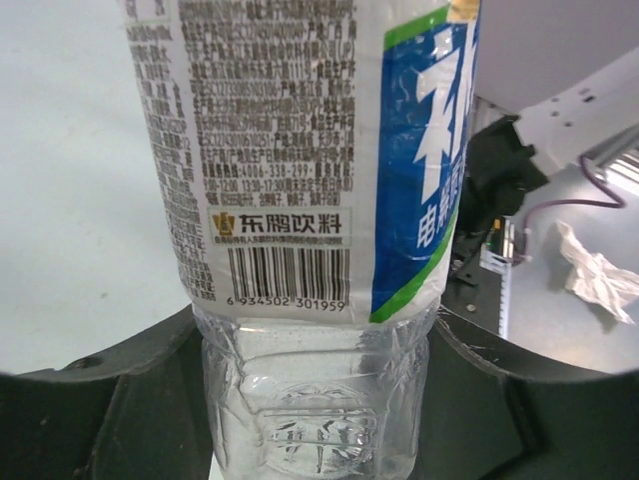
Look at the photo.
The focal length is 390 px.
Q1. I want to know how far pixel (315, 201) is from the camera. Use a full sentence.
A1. Pixel (315, 201) sits 7.5 cm from the camera.

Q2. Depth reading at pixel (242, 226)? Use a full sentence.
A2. The camera is separated from pixel (242, 226) by 7.7 cm.

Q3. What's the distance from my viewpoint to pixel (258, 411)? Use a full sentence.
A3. The estimated depth of pixel (258, 411) from the camera is 10.0 cm.

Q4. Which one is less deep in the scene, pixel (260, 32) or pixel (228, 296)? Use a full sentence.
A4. Of pixel (260, 32) and pixel (228, 296), the lower depth value goes to pixel (260, 32).

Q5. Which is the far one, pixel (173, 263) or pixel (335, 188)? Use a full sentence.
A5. Between pixel (173, 263) and pixel (335, 188), the one lying at greater depth is pixel (173, 263).

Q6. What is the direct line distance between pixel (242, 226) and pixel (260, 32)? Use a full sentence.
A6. Pixel (242, 226) and pixel (260, 32) sit about 3.4 cm from each other.

